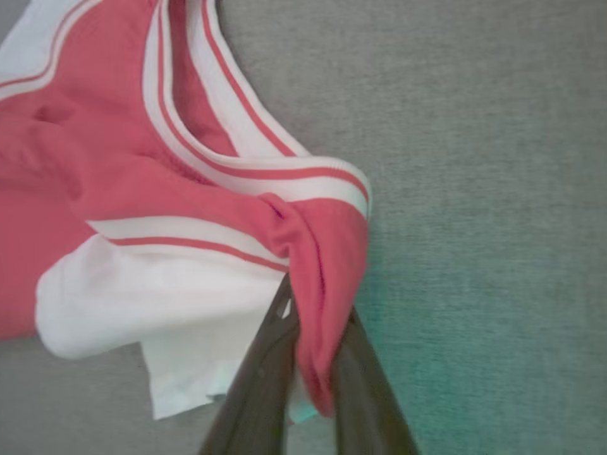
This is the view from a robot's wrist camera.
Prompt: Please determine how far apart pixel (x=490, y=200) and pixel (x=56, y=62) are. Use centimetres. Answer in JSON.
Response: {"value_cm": 25.7}

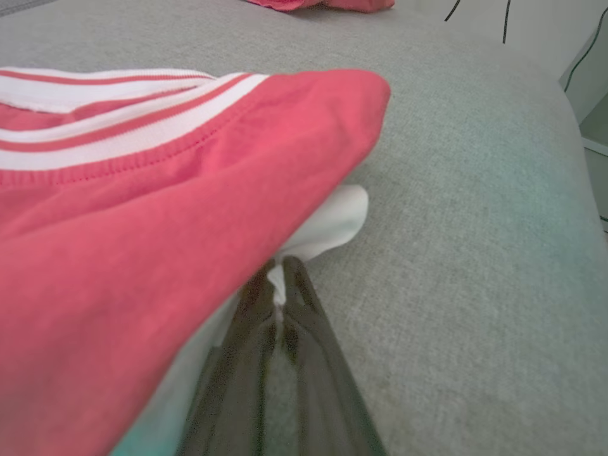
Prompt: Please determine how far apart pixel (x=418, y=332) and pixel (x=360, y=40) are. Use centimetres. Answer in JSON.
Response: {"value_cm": 24.3}

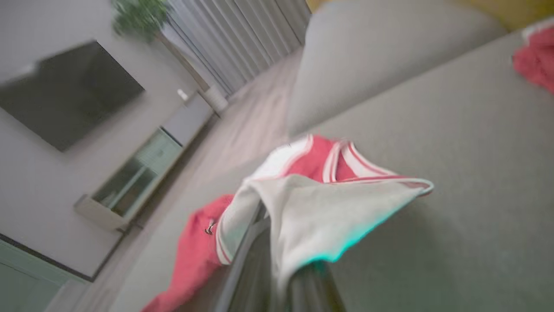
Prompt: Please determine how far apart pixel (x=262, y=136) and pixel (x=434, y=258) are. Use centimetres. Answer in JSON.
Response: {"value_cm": 153.0}

